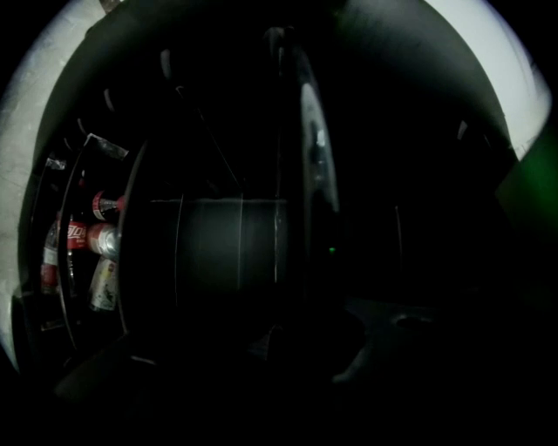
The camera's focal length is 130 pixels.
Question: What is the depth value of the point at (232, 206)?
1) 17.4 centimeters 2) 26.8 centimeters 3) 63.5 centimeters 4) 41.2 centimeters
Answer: 2

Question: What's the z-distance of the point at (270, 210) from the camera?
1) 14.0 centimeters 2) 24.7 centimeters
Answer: 2

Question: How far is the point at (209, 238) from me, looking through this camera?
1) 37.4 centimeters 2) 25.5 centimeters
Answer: 2

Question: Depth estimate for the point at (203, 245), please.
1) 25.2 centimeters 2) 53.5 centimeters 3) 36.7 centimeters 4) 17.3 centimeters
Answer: 1

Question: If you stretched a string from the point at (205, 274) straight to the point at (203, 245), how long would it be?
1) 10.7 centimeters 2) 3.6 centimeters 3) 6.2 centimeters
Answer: 3

